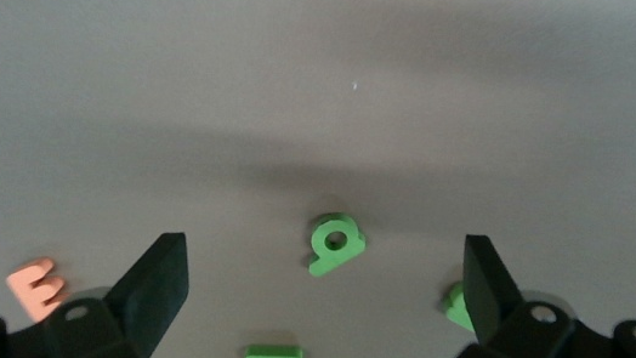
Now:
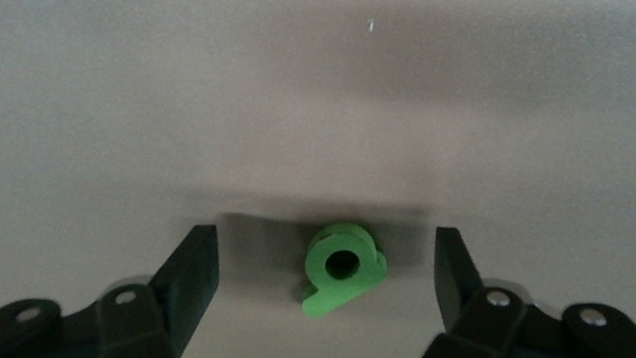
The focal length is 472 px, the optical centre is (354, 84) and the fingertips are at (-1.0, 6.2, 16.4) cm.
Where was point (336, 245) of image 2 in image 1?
[332, 228]
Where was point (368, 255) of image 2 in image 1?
[353, 234]
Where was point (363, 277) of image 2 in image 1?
[350, 248]
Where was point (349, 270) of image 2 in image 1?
[340, 244]
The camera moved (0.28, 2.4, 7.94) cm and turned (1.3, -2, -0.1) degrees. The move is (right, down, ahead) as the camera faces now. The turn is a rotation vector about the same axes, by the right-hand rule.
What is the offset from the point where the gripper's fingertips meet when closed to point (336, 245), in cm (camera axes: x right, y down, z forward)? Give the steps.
Same point in image 1: (332, 228)
Lens distortion: small
Without the rotation = (332, 228) rotated by (-1.3, 2, 0.1) degrees = (348, 240)
Parallax in x = 348 - 336 = 12 px
Pixels from centre = 348 - 354 = -6 px
Depth = (focal length * move right - pixels from centre * move ahead) / parallax = (472 * 0.28 - (-6) * 7.94) / 12 = (132.16 - (-47.64)) / 12 = 179.8 / 12 = 15.0 cm
Right of the camera = (x - centre x) * depth / focal length = (336 - 354) * 15.0 / 472 = -0.6 cm
Down from the camera = (y - centre y) * depth / focal length = (245 - 84) * 15.0 / 472 = 5.1 cm
From the fingertips = (right, down, depth) - fingertips = (-0.6, 5.1, 15.0) - (-1.0, 6.2, 16.4) = (0.4, -1.1, -1.4) cm
Between the fingers? maybe
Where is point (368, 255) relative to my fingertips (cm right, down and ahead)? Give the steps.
Same point in image 1: (353, 234)
Lens distortion: small
Without the rotation = (353, 234) rotated by (-1.3, 2, 0.1) degrees = (369, 246)
Parallax in y = 246 - 255 = -9 px, too small to triangulate
Estimated depth: about 15.6 cm
Right of the camera = (x - centre x) * depth / focal length = (368 - 354) * 15.6 / 472 = 0.5 cm
Down from the camera = (y - centre y) * depth / focal length = (255 - 84) * 15.6 / 472 = 5.7 cm
From the fingertips = (right, down, depth) - fingertips = (0.5, 5.7, 15.6) - (-1.0, 6.2, 16.4) = (1.5, -0.5, -0.8) cm
Between the fingers? yes
